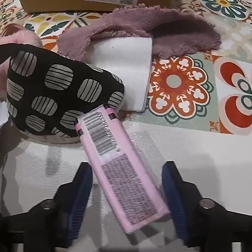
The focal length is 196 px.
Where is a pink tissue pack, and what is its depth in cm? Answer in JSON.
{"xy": [120, 176], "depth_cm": 9.6}
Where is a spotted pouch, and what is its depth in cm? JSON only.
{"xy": [60, 93], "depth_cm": 12.1}
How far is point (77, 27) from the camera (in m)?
0.214
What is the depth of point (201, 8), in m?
0.252
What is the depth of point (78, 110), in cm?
13.2
